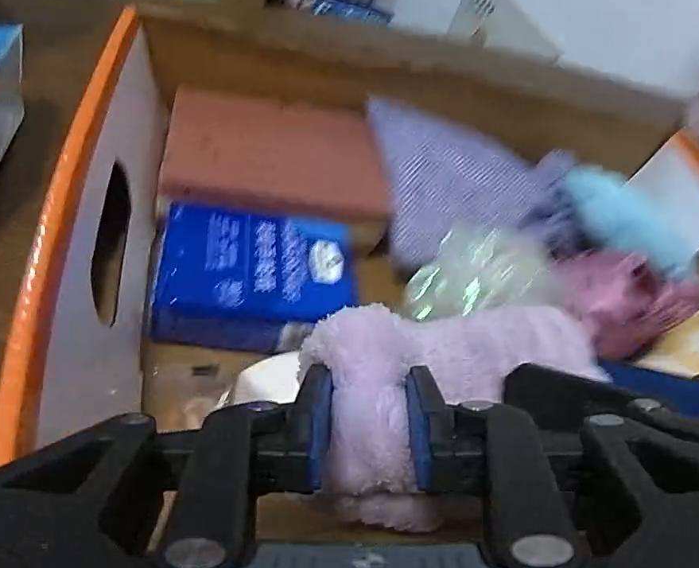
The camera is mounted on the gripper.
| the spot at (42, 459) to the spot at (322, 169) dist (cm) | 19 |
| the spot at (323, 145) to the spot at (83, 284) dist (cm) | 14 |
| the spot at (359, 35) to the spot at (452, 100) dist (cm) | 17 |
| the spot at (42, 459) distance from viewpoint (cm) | 8 |
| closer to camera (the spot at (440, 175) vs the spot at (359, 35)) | spot at (440, 175) |
